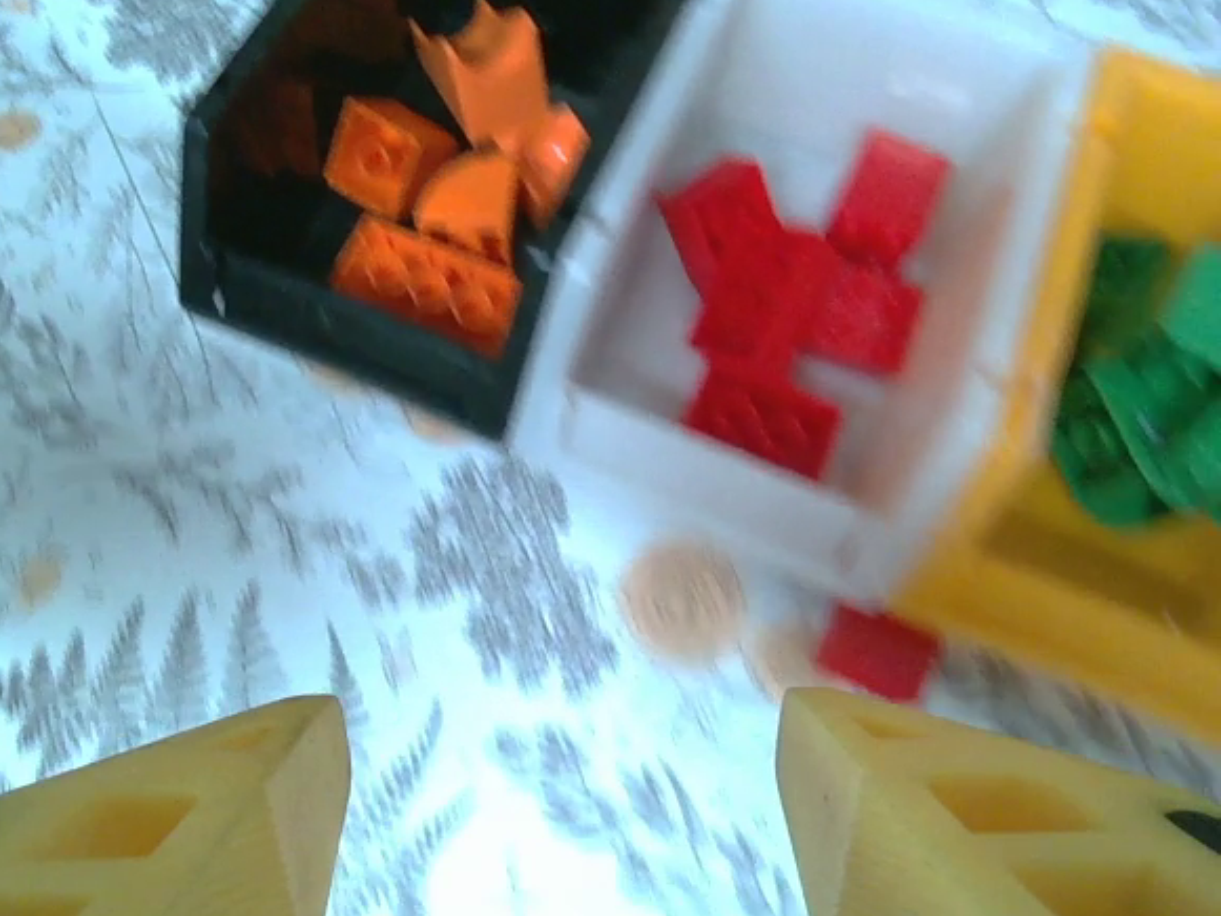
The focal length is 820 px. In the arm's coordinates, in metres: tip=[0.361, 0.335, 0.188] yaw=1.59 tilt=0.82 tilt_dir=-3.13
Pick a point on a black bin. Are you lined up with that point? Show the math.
Black bin: at (349, 345)
Where the gripper would land if it went straight down: (557, 739)
Offset right in the image ≈ -0.064 m
Offset up in the image ≈ 0.117 m
Image right, in the arm's axes = (cos(yaw), sin(yaw)) = (cos(1.59), sin(1.59)) = (-0.019, 1.000)
Image up, in the arm's axes = (-sin(yaw), cos(yaw)) = (-1.000, -0.019)
Move = offset right × image right + offset up × image up = -0.064 × (-0.019, 1.000) + 0.117 × (-1.000, -0.019) = (-0.116, -0.066) m
New position = tip + move = (0.361, 0.335) + (-0.116, -0.066) = (0.245, 0.269) m
Length of the move = √((-0.116)² + (-0.066)²) = 0.133 m
Lined up (within 0.02 m)? 0.133 ≥ 0.02, so no
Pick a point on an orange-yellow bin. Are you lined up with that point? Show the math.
Orange-yellow bin: at (1053, 608)
Where the gripper would land if it went straight down: (557, 739)
Offset right in the image ≈ 0.138 m
Offset up in the image ≈ 0.030 m
Image right, in the arm's axes = (cos(yaw), sin(yaw)) = (cos(1.59), sin(1.59)) = (-0.019, 1.000)
Image up, in the arm's axes = (-sin(yaw), cos(yaw)) = (-1.000, -0.019)
Move = offset right × image right + offset up × image up = 0.138 × (-0.019, 1.000) + 0.030 × (-1.000, -0.019) = (-0.033, 0.137) m
New position = tip + move = (0.361, 0.335) + (-0.033, 0.137) = (0.328, 0.472) m
Length of the move = √((-0.033)² + 0.137²) = 0.141 m
Lined up (within 0.02 m)? 0.141 ≥ 0.02, so no
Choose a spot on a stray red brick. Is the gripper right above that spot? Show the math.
Stray red brick: at (877, 650)
Where the gripper would land if it went straight down: (557, 739)
Offset right in the image ≈ 0.097 m
Offset up in the image ≈ 0.023 m
Image right, in the arm's axes = (cos(yaw), sin(yaw)) = (cos(1.59), sin(1.59)) = (-0.019, 1.000)
Image up, in the arm's axes = (-sin(yaw), cos(yaw)) = (-1.000, -0.019)
Move = offset right × image right + offset up × image up = 0.097 × (-0.019, 1.000) + 0.023 × (-1.000, -0.019) = (-0.025, 0.097) m
New position = tip + move = (0.361, 0.335) + (-0.025, 0.097) = (0.336, 0.432) m
Length of the move = √((-0.025)² + 0.097²) = 0.100 m
Lined up (within 0.02 m)? 0.100 ≥ 0.02, so no
